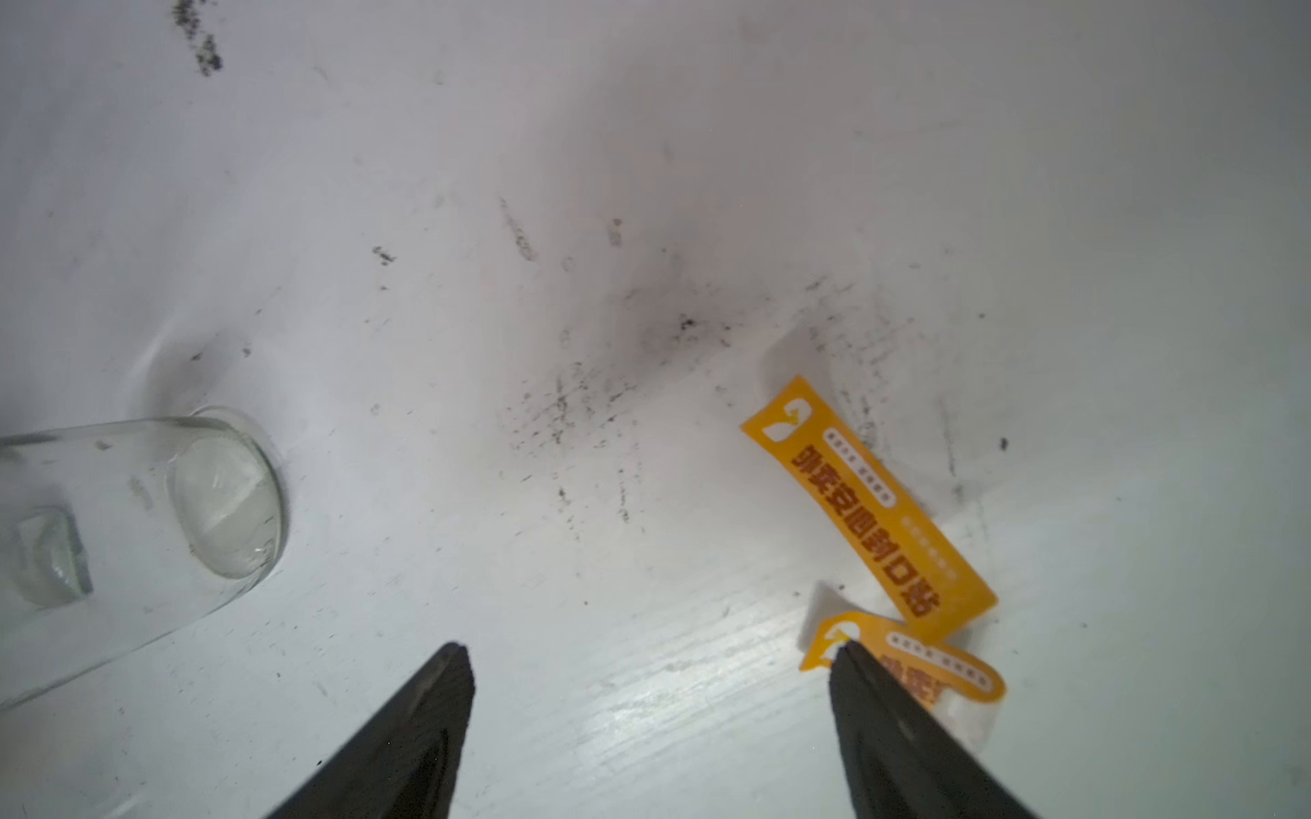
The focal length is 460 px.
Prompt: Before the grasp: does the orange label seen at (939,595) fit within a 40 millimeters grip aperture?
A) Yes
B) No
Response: A

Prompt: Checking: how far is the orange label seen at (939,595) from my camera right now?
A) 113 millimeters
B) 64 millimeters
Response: A

